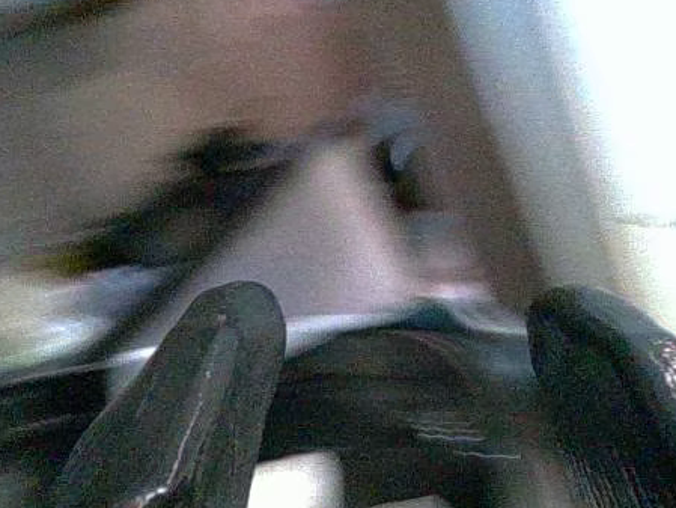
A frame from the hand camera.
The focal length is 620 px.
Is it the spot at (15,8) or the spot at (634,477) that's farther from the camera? spot at (15,8)
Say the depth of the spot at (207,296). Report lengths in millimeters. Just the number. 92
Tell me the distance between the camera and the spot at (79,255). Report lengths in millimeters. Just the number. 843
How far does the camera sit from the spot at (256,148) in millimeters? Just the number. 843
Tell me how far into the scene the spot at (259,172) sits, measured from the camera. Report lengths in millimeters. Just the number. 913
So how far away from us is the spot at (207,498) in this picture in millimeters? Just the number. 66
